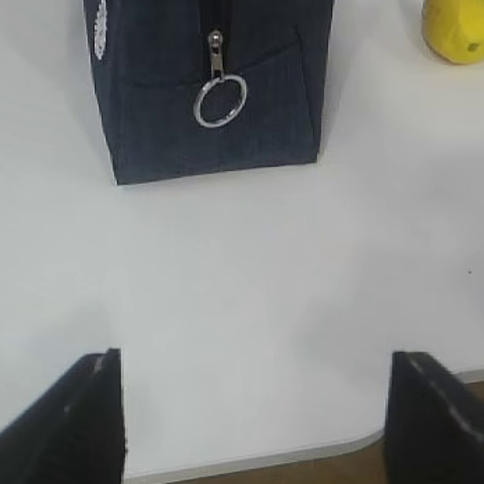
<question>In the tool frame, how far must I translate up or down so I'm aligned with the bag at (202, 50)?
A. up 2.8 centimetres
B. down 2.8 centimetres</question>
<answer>A</answer>
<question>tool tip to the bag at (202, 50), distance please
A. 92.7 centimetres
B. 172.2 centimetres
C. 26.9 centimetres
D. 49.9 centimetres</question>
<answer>C</answer>
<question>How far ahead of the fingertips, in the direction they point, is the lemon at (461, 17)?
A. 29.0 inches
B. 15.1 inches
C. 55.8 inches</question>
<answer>B</answer>
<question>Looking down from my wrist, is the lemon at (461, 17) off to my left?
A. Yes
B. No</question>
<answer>B</answer>
